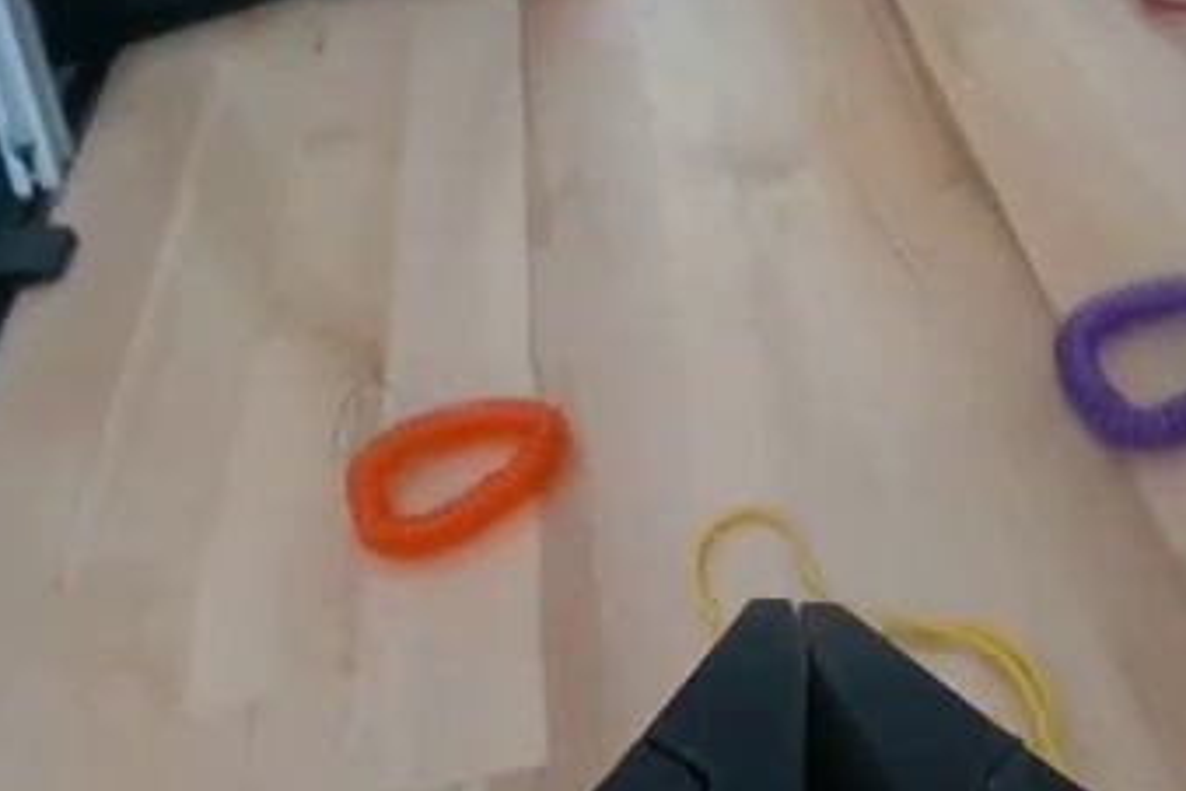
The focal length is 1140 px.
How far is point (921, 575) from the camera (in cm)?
24.9
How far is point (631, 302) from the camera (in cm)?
33.0
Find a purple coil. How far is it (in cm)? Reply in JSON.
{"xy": [1159, 425], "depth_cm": 25.4}
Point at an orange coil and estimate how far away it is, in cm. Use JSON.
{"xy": [491, 421], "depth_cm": 30.4}
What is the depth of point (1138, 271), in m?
0.291
